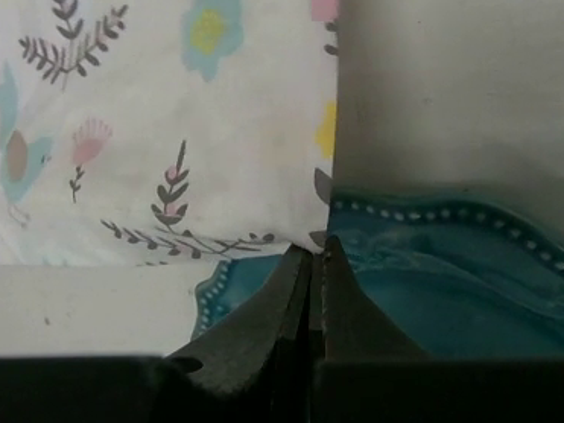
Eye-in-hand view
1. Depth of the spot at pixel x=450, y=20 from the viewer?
0.153 m
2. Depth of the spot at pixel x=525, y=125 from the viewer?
0.154 m
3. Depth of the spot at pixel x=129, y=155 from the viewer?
0.231 m
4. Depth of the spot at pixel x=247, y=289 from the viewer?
0.212 m
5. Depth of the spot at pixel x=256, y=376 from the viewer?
0.070 m
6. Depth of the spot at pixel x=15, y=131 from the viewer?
0.278 m
